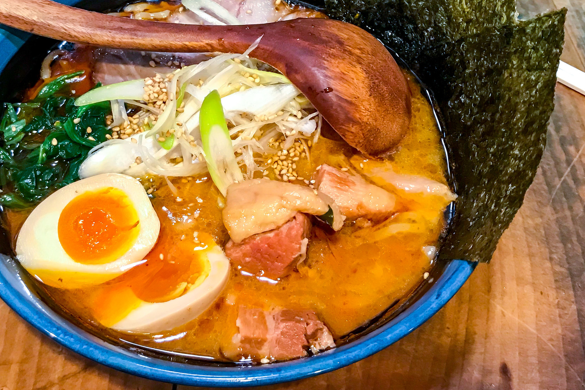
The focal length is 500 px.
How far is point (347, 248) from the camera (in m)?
0.204
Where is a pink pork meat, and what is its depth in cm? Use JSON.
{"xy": [280, 333], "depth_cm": 18.0}
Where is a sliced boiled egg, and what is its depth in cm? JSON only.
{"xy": [89, 231], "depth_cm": 19.2}
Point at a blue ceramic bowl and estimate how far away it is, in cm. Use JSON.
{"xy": [6, 267], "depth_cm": 18.4}
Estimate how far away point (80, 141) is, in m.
0.217
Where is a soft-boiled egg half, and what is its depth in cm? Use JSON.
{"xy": [164, 285], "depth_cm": 18.9}
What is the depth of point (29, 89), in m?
0.237
